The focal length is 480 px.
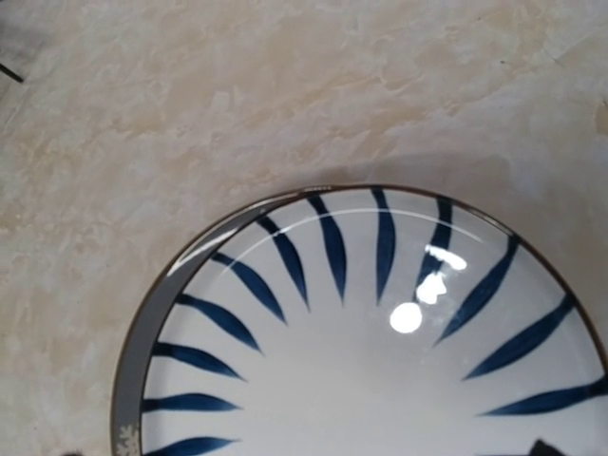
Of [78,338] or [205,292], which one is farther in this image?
[78,338]

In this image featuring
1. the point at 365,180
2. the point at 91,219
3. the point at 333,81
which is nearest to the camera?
the point at 365,180

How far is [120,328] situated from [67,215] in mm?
99

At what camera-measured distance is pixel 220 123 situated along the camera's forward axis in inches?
11.42

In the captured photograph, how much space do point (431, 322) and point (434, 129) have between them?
10.2cm

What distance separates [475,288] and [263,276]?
0.309 feet

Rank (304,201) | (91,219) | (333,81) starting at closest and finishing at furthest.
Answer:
(304,201)
(333,81)
(91,219)

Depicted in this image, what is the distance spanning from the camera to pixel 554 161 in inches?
8.28

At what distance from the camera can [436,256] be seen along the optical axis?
192 mm

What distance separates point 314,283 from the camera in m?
0.212

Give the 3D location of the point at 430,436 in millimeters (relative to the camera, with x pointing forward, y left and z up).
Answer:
(174, -50, -80)

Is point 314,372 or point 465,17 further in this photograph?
point 465,17

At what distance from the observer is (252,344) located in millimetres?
217

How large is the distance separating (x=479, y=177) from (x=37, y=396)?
29.3cm

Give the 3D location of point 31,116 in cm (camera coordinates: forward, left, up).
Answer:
(37.4, 22.7, 9.5)

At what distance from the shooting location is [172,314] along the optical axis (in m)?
0.228

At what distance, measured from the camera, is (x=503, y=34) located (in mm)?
239

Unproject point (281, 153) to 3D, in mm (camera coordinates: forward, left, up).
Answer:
(267, 10, 42)

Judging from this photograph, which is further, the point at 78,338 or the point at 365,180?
the point at 78,338

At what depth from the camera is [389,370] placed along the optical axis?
0.189 meters

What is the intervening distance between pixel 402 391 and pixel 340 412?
2.7 centimetres

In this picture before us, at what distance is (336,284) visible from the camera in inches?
8.20

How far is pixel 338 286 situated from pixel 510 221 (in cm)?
8.4
